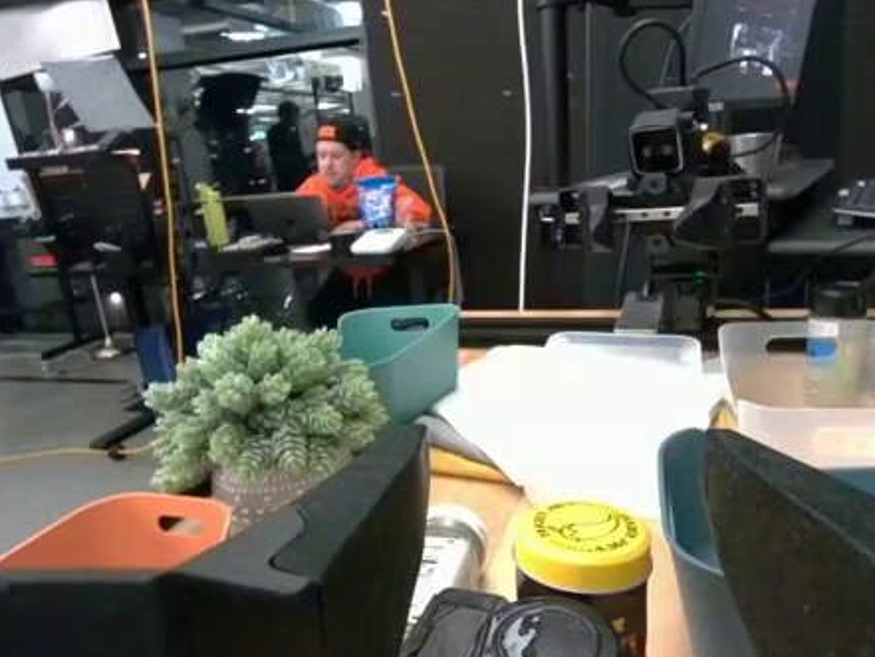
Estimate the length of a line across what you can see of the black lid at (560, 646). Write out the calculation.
True size: about 4.0 cm
Endpoints: (482, 648), (617, 645)
Apparent size = sqrt((617 - 482)^2 + (648 - 645)^2) = 135 px
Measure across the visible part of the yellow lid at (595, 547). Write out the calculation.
True size: about 4.8 cm
Endpoints: (516, 547), (649, 547)
Apparent size = 649 - 516 = 133 px
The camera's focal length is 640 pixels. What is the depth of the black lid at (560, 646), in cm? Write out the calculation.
Distance = focal length * true size / apparent size = 640 * 4.0 / 135 = 19.0 cm
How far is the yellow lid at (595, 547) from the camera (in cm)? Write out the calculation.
Distance = focal length * true size / apparent size = 640 * 4.8 / 133 = 23.1 cm
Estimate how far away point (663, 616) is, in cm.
34.4
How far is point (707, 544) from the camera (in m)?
0.378
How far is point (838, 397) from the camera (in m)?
0.554
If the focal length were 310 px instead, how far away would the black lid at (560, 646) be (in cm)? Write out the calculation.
Distance = focal length * true size / apparent size = 310 * 4.0 / 135 = 9.2 cm
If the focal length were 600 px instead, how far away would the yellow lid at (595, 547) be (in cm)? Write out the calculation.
Distance = focal length * true size / apparent size = 600 * 4.8 / 133 = 21.7 cm
